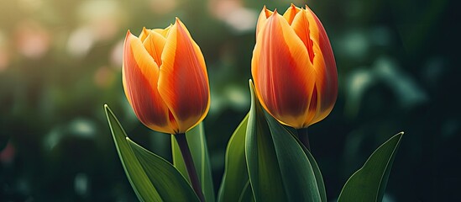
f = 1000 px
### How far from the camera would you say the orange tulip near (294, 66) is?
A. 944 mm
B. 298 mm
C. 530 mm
C

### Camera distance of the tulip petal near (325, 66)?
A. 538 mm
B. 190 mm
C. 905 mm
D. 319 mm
A

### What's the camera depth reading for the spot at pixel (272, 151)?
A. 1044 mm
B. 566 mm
B

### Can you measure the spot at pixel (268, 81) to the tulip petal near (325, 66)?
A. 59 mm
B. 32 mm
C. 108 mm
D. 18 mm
B

